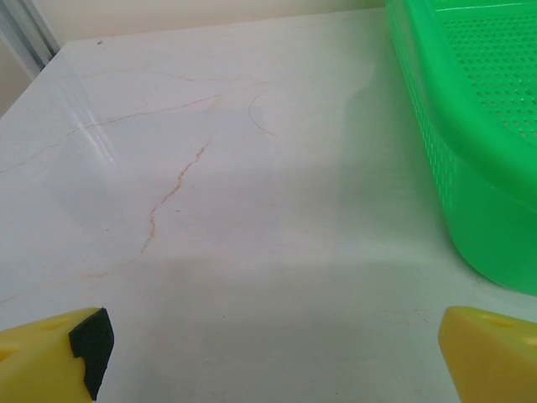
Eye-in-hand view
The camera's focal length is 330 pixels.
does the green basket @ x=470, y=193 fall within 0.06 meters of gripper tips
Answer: No.
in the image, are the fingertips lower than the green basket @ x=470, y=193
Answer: Yes.
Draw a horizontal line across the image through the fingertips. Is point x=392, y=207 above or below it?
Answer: Above.
